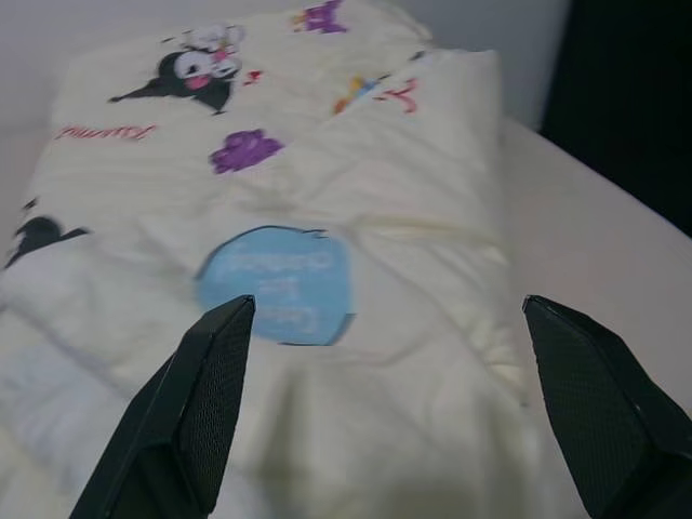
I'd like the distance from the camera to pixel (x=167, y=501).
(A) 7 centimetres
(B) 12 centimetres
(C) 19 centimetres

A

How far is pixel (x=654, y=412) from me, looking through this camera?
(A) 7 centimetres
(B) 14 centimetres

A

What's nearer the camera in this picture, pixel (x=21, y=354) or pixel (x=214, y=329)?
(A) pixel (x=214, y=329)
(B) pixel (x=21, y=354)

A

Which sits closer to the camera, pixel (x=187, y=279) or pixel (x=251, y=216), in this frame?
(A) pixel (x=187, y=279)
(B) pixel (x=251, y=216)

A

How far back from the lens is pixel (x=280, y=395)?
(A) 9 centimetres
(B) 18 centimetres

B

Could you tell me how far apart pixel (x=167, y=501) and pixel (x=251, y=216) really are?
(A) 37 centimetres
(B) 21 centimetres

B

